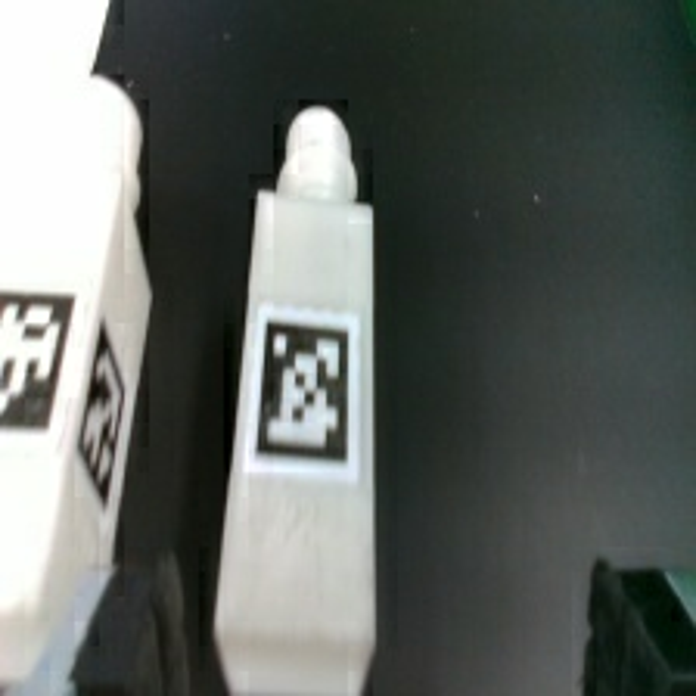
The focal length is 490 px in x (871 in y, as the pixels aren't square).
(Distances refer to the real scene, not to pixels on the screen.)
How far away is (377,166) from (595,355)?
7.9cm

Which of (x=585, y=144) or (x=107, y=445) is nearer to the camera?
(x=107, y=445)

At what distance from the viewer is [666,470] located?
0.476 feet

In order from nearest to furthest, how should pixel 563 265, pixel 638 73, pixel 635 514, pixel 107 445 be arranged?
pixel 107 445 < pixel 635 514 < pixel 563 265 < pixel 638 73

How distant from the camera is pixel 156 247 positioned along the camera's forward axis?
15.1cm

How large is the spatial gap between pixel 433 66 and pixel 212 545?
0.13 metres

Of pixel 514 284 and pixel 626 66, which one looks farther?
pixel 626 66

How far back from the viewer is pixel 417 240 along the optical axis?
0.16 meters

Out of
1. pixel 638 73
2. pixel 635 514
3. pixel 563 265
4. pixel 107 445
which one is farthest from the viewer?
pixel 638 73

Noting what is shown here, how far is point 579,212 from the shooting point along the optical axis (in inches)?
6.82

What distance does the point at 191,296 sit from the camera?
147 mm

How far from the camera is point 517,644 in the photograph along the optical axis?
0.407 feet

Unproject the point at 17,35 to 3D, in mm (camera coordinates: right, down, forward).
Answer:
(-121, -62, 177)

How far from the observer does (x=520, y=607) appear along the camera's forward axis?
0.13 metres

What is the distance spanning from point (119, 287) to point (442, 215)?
0.10m

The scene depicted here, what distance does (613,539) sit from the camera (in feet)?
0.45

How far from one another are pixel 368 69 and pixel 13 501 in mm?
139

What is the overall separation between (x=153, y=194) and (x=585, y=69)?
0.17m

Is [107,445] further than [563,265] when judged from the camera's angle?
No

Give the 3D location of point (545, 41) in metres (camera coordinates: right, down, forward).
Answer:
(0.079, -0.070, 0.203)

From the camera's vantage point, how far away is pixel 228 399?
5.43 inches

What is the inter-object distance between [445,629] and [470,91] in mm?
117

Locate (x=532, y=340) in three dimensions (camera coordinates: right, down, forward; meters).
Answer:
(0.056, 0.000, 0.154)
